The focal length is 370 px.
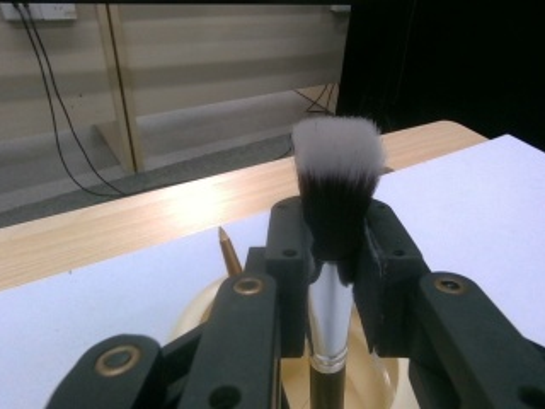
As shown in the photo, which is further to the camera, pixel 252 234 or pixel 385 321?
pixel 252 234

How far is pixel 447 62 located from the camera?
1199 millimetres

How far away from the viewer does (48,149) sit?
1361 millimetres

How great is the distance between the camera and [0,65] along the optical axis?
1.07 metres

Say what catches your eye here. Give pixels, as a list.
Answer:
- makeup brush (338, 183)

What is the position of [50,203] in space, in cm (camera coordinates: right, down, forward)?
(-79.3, -0.3, 136.1)

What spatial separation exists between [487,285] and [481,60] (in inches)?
41.07

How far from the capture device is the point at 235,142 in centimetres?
183.8

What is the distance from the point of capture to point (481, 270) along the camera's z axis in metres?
0.32

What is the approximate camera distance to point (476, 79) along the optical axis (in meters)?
1.12

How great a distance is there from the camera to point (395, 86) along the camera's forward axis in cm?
143.7

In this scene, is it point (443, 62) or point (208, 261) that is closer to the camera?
point (208, 261)

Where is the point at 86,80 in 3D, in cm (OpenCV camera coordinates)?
(-59.8, -39.7, 121.7)

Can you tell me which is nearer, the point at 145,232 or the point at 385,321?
the point at 385,321

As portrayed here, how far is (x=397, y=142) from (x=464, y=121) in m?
0.82

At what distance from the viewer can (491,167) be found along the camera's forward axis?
461mm

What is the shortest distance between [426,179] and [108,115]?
1206 mm

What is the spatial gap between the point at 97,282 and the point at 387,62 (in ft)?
4.39
